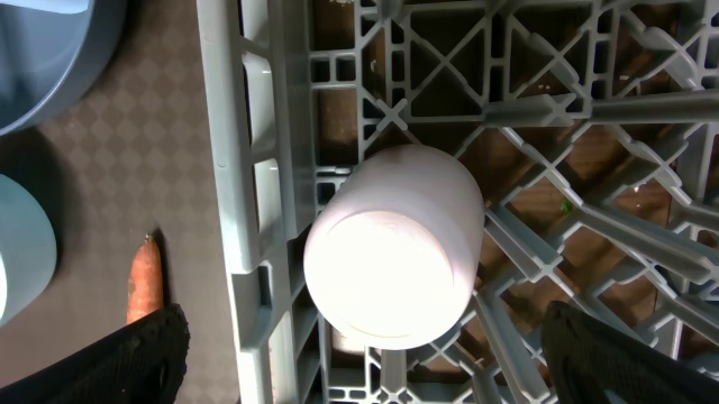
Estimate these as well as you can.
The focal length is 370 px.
Checking alignment with the light blue cup at x=28, y=247: does the arm go left or right? left
How far should I advance the hand so its fingertips are level with the light blue cup at x=28, y=247? (Unit: m) 0.115 m
